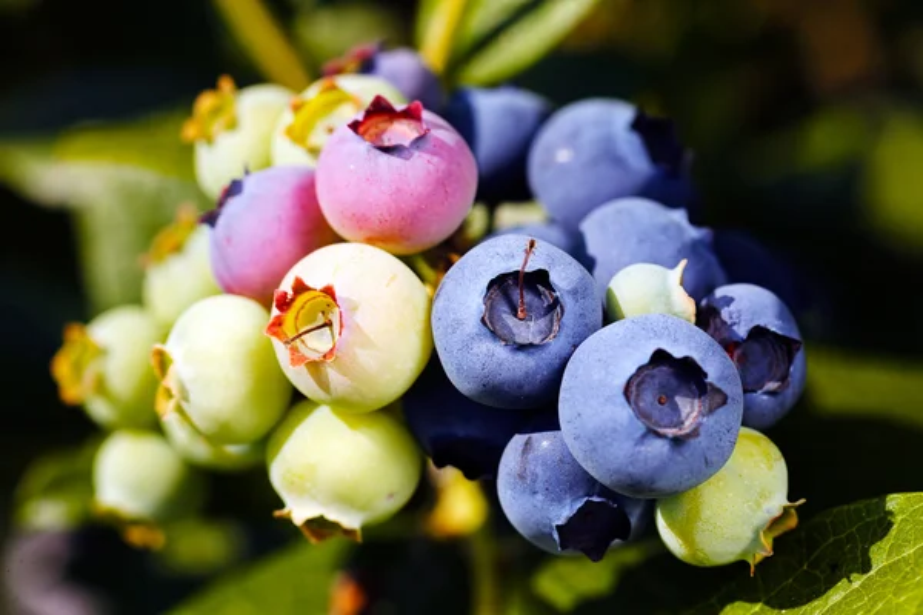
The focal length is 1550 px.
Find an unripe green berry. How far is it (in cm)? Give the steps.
Position in the image: (342, 469)
Edge pixels: (268, 466), (422, 468)
Size in the image = √((422 − 268)² + (468 − 466)²) = 154 px
Real size ≈ 1.4 cm
Depth = focal length × real size / size in the image = 1550 × 1.4 / 154 = 14.1 cm
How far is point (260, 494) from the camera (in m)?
0.204
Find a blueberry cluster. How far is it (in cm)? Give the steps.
Position in the image: (446, 322)
Edge pixels: (71, 328), (803, 365)
Size in the image = √((803 − 71)² + (365 − 328)²) = 733 px
Real size ≈ 6.6 cm
Depth = focal length × real size / size in the image = 1550 × 6.6 / 733 = 14.0 cm
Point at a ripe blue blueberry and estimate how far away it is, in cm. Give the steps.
Position in the image: (651, 406)
Edge pixels: (562, 382), (739, 429)
Size in the image = √((739 − 562)² + (429 − 382)²) = 183 px
Real size ≈ 1.5 cm
Depth = focal length × real size / size in the image = 1550 × 1.5 / 183 = 12.7 cm
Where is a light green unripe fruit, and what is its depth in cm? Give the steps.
Position in the image: (351, 326)
Edge pixels: (325, 246), (379, 408)
Size in the image = √((379 − 325)² + (408 − 246)²) = 171 px
Real size ≈ 1.5 cm
Depth = focal length × real size / size in the image = 1550 × 1.5 / 171 = 13.6 cm
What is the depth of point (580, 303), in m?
0.129
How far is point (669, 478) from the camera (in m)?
0.125
